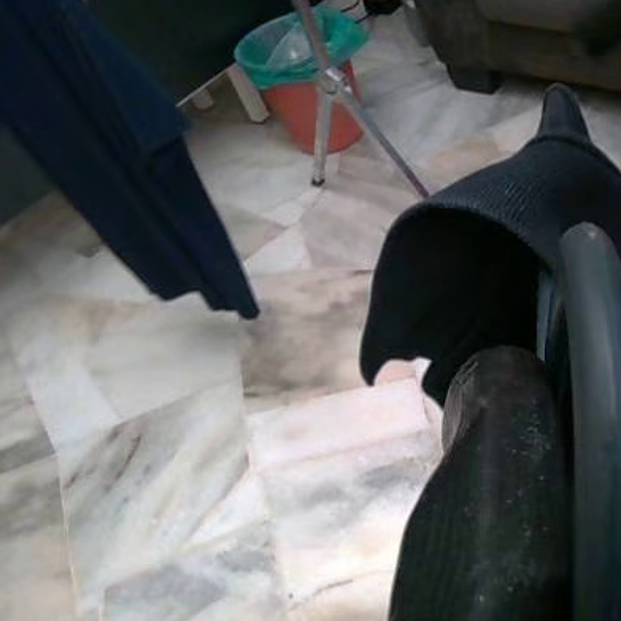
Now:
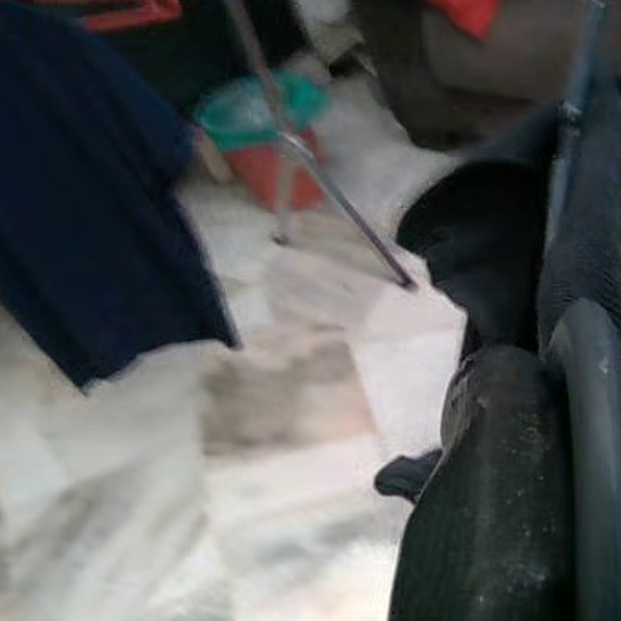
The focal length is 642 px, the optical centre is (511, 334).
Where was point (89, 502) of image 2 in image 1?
[136, 440]
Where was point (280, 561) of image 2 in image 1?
[321, 503]
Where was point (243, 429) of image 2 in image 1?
[283, 372]
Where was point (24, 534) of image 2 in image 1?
[76, 469]
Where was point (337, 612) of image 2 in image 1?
[378, 554]
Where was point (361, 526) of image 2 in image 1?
[402, 471]
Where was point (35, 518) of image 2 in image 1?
[85, 453]
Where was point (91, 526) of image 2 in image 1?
[138, 462]
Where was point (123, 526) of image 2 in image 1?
[168, 463]
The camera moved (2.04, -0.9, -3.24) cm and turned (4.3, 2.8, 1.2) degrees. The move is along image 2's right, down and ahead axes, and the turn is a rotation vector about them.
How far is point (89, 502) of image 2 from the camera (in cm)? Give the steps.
Match in image 1: (136, 440)
Lens distortion: small
Without the rotation = (136, 440) rotated by (-4.3, -2.8, -1.2) degrees = (89, 503)
Disparity in y = 503 - 502 = 1 px, too small to triangulate
Depth by eye ≈ 111.1 cm
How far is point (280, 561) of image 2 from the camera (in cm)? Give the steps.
Match in image 1: (321, 503)
Lens distortion: small
Without the rotation = (321, 503) rotated by (-4.3, -2.8, -1.2) degrees = (286, 563)
Disparity in x = 286 - 280 = 6 px, too small to triangulate
Depth by eye ≈ 98.8 cm
